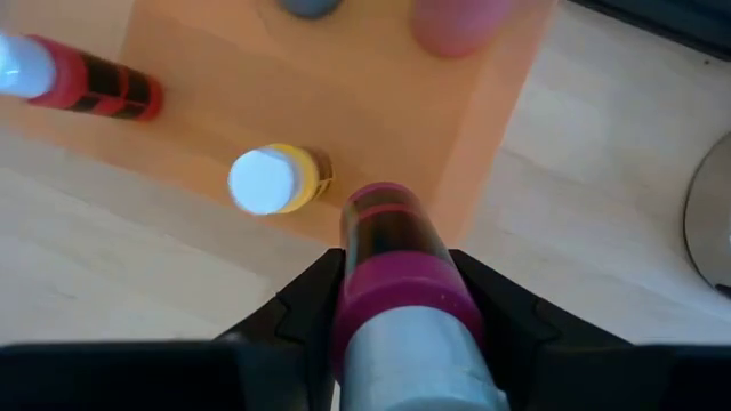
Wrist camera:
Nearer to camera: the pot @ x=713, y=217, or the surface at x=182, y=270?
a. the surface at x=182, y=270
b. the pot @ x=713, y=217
b.
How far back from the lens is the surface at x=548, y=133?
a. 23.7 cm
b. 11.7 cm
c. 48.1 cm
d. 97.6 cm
a.
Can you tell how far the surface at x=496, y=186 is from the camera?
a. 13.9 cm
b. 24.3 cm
b.
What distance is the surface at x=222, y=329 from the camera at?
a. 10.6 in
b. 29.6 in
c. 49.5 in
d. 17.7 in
a.
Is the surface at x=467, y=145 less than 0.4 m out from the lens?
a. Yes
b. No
a.
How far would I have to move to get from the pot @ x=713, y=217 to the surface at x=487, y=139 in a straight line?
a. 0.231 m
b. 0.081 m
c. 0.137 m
c.
